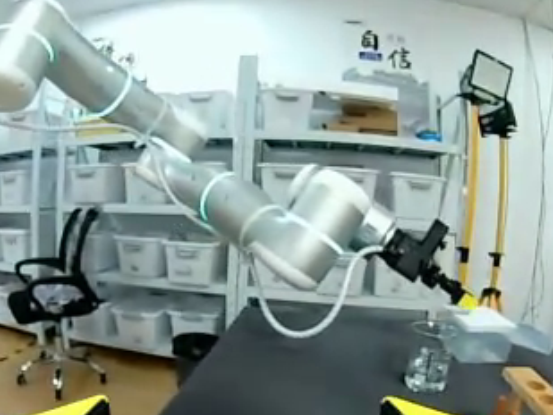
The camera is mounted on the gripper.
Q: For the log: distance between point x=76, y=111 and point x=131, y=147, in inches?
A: 24.7 in.
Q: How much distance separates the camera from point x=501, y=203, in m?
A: 1.883 m.
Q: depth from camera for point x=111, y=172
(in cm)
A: 204.9 cm.
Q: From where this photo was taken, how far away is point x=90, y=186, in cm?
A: 204.1 cm.
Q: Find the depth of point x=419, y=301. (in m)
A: 1.886 m.
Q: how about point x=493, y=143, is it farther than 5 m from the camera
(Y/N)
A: N.
